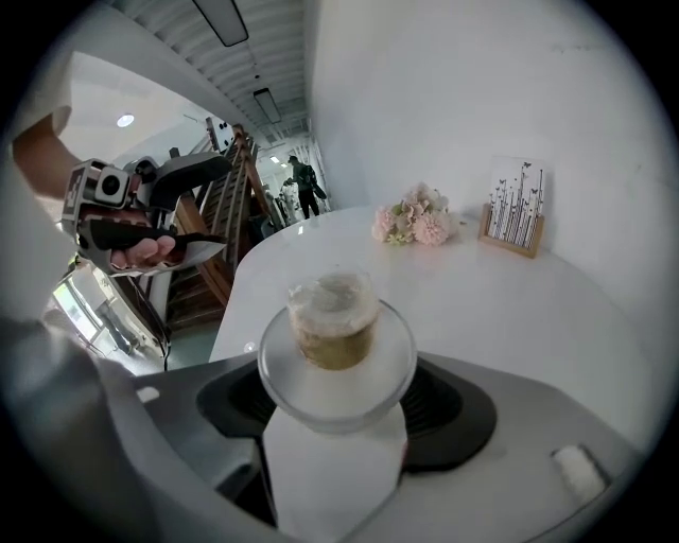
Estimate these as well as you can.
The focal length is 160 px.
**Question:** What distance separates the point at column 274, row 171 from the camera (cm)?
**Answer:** Somewhere near 398.2 cm.

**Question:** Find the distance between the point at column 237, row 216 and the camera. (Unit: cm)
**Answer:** 178.9 cm, roughly.

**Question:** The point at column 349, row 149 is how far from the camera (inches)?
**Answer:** The depth is 41.6 in.

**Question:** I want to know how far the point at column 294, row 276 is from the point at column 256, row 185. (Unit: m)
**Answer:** About 2.961 m, straight-line.

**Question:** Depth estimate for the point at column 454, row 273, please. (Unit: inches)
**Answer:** Looks like 7.4 in.

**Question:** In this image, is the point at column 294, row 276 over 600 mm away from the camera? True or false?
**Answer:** False

